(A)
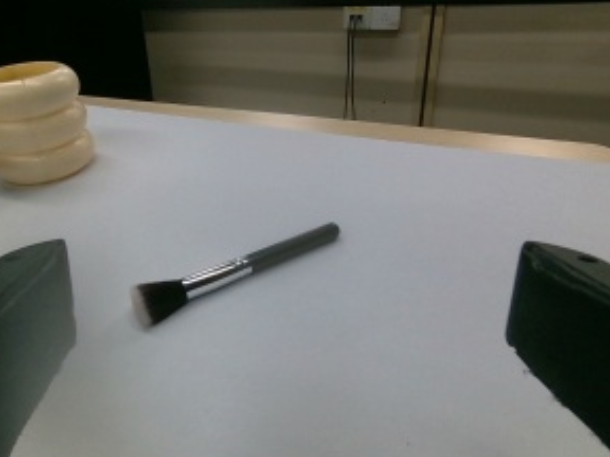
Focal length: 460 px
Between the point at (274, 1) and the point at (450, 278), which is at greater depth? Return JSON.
{"value": "point at (274, 1)"}

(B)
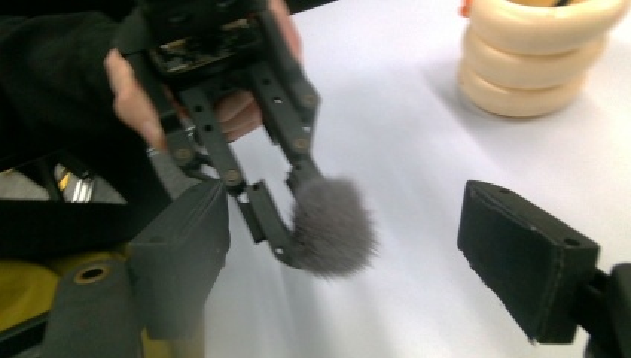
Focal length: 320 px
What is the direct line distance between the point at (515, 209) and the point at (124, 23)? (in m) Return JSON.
{"value_m": 0.172}

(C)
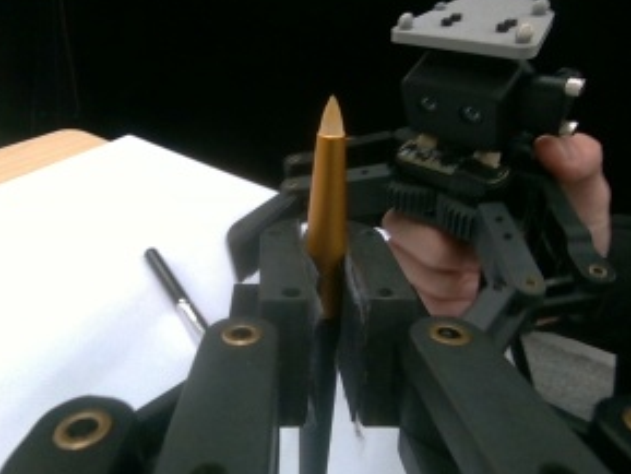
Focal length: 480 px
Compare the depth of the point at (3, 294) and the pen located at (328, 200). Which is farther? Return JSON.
{"value": "point at (3, 294)"}

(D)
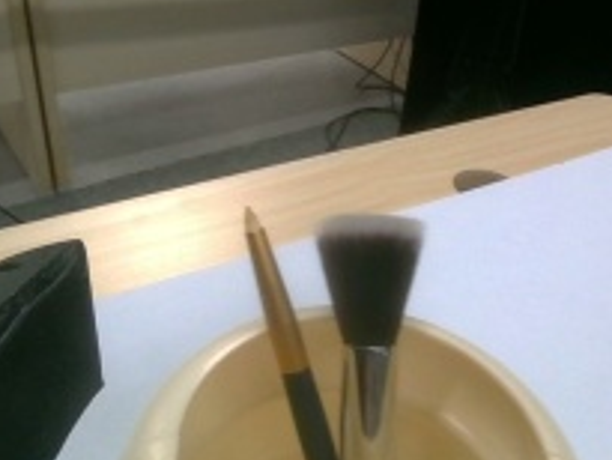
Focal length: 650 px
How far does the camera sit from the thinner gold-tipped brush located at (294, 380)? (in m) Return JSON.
{"value_m": 0.155}

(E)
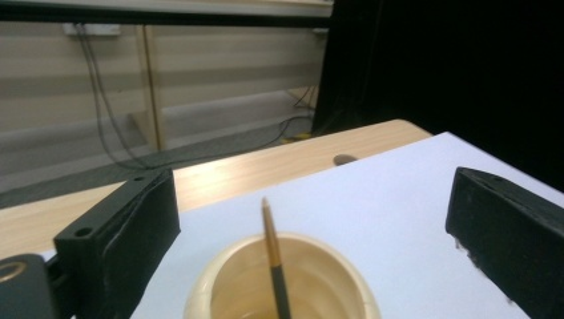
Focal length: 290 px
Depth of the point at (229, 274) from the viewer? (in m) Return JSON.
{"value_m": 0.158}

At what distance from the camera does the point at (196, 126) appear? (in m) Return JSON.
{"value_m": 1.668}

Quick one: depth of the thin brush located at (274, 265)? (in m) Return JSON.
{"value_m": 0.165}

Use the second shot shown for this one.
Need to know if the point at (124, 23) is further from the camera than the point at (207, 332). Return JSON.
{"value": false}

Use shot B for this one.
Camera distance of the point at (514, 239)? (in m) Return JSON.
{"value_m": 0.073}

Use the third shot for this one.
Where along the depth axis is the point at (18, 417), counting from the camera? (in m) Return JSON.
{"value_m": 0.253}

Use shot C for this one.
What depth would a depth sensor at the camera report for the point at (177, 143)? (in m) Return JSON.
{"value_m": 1.280}

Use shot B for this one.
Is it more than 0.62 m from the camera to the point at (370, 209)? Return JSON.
{"value": false}

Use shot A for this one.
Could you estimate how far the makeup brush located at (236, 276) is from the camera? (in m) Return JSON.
{"value_m": 0.285}

